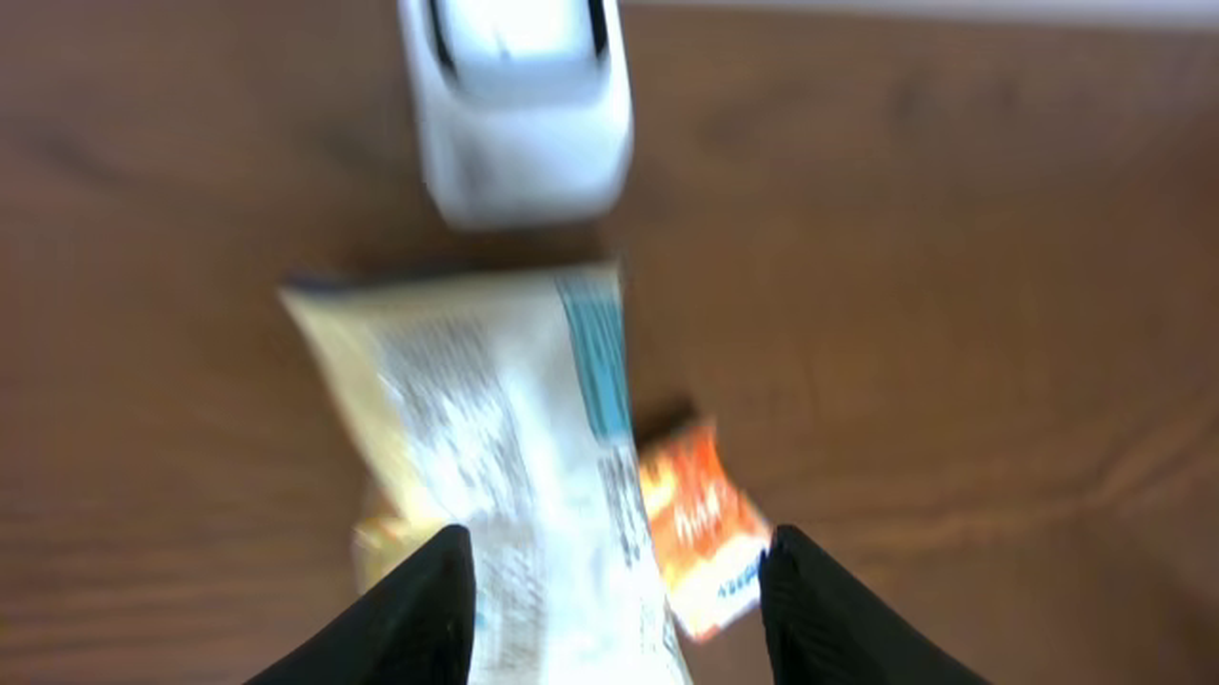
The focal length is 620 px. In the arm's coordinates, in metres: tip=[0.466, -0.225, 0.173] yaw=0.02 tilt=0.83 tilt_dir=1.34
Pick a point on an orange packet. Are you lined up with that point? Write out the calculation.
Orange packet: at (709, 526)
Where the gripper would land, going straight down: (509, 561)
Gap right in the picture ≈ 0.078 m
Gap up in the picture ≈ 0.013 m
Picture right, in the arm's axes = (cos(yaw), sin(yaw)) = (cos(0.02), sin(0.02)) = (1.000, 0.020)
Picture up, in the arm's axes = (-sin(yaw), cos(yaw)) = (-0.020, 1.000)
Move = gap right · picture right + gap up · picture up = 0.078 · (1.000, 0.020) + 0.013 · (-0.020, 1.000) = (0.078, 0.015) m
Target = tip + move = (0.466, -0.225) + (0.078, 0.015) = (0.544, -0.210) m
Distance to move = √(0.078² + 0.015²) = 0.079 m
Lined up (within 0.02 m)? 0.079 ≥ 0.02, so no
